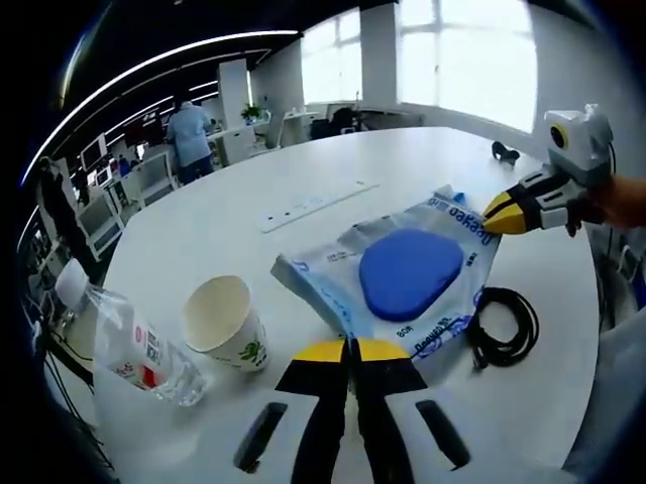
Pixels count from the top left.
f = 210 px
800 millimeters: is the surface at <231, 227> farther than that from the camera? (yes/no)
no
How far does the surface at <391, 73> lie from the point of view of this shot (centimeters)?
206.0 centimeters
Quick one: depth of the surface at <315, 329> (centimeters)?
21.6 centimeters
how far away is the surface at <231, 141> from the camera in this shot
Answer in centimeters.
234.5 centimeters
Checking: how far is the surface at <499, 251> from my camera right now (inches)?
11.4 inches
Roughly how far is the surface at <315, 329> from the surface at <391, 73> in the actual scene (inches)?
121.9 inches
